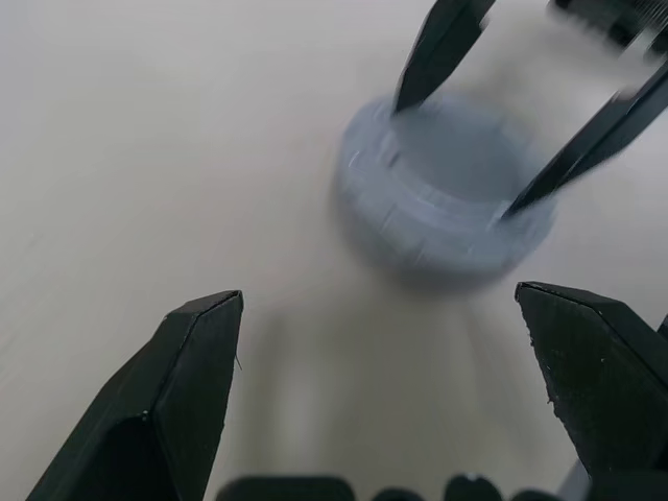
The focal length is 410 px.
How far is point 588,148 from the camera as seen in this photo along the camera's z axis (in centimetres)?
13.3

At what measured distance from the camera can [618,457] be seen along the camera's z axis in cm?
6.8

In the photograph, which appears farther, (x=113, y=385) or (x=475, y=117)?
(x=475, y=117)

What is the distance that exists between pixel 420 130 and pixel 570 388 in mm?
118

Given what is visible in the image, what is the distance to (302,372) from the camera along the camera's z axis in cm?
14.2

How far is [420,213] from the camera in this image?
0.505 feet

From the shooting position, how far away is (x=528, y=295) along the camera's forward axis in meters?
0.100

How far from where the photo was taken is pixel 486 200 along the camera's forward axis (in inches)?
6.21

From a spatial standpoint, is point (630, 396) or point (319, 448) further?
point (319, 448)

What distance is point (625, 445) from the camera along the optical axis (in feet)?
0.218

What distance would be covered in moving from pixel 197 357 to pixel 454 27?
0.151m

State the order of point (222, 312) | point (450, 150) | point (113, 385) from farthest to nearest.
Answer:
point (450, 150), point (222, 312), point (113, 385)

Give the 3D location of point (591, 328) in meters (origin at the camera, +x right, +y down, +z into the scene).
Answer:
(0.047, 0.014, 0.075)

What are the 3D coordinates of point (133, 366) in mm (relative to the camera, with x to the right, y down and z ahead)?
(-32, 18, 66)

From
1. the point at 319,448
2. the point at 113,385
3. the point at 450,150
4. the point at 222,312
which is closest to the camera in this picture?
the point at 113,385

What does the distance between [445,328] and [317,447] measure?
2.48 inches

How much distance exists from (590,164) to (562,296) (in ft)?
0.238

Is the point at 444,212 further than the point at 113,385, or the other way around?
the point at 444,212

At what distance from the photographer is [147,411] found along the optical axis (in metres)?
0.058

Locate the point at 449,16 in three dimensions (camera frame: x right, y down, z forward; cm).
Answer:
(4.3, -8.9, 15.3)

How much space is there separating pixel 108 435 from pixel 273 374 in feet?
0.285

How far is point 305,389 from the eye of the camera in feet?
0.457
